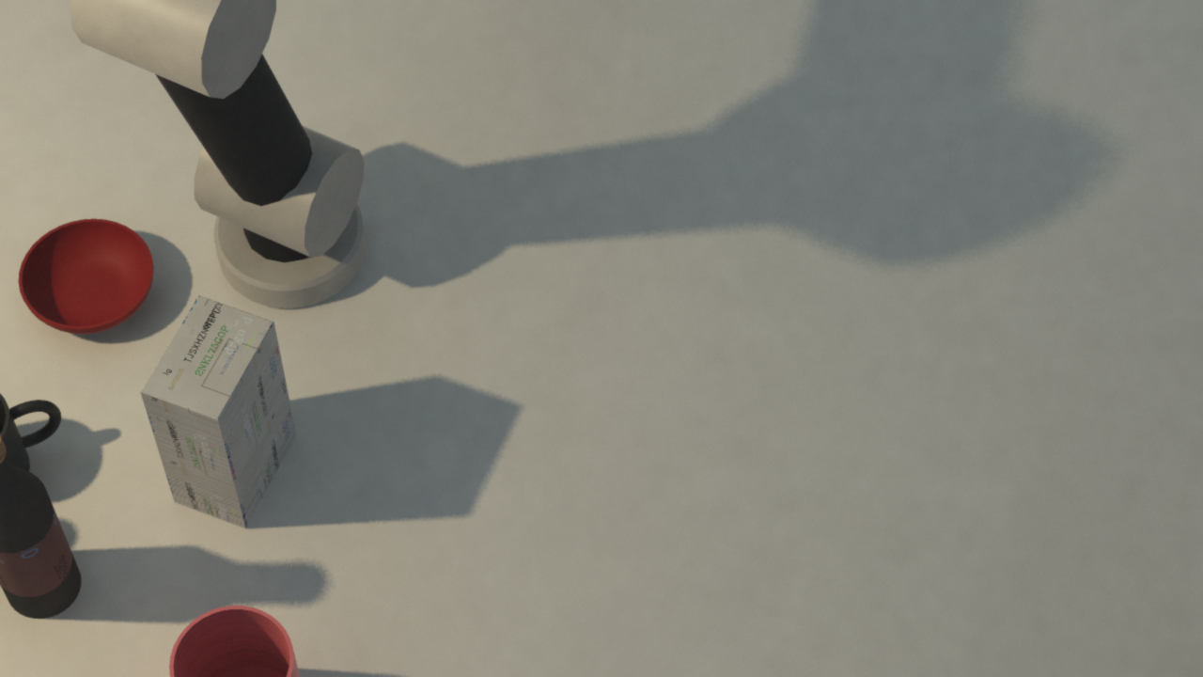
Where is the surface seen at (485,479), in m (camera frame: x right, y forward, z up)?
(-0.097, 1.781, -0.117)

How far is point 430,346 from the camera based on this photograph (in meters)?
1.850

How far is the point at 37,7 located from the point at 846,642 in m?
0.983

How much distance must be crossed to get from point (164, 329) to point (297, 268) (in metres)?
0.127

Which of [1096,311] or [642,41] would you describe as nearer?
[1096,311]

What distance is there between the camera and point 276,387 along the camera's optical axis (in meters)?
1.709

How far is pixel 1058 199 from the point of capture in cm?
195.0

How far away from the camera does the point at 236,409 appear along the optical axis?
163.4 centimetres

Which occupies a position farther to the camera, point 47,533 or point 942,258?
point 942,258

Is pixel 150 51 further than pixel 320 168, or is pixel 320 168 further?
pixel 320 168

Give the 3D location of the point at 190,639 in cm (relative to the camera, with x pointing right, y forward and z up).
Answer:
(-30.7, 159.6, -22.5)

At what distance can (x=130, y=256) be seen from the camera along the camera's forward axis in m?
1.877

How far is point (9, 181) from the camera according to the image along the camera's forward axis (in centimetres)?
193.5

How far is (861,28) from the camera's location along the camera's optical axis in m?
2.055

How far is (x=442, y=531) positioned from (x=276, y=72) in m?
0.512

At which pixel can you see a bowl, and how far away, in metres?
(86,275), 1.877 metres

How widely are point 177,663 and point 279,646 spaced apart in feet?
0.266

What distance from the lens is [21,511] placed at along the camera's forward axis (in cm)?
158.0
